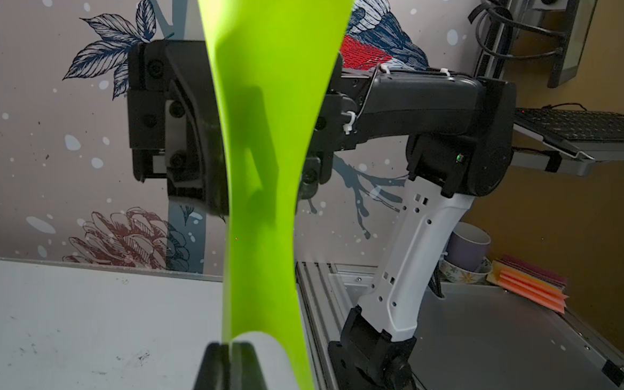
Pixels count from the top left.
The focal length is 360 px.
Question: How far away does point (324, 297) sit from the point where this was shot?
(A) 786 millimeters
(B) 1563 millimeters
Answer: A

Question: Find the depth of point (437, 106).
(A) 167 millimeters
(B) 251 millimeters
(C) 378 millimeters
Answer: C

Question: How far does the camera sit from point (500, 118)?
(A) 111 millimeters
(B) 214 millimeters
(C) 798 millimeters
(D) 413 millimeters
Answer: D

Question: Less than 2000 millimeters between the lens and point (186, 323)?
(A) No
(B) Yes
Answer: B

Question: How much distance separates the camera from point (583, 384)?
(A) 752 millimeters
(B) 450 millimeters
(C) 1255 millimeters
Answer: A

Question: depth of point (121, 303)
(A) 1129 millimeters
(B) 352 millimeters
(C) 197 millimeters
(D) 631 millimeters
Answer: D

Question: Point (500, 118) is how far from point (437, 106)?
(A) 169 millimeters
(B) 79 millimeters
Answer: B

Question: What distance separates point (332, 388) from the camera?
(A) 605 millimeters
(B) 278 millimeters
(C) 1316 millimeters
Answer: A

